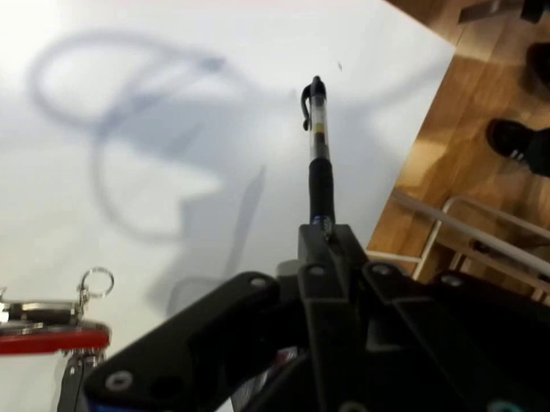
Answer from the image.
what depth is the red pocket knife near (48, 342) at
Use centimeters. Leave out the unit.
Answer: 32.6
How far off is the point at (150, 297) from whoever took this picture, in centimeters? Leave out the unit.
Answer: 36.6
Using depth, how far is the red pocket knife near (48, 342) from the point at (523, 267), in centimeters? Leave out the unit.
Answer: 173.0
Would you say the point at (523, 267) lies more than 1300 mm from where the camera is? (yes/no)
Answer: yes
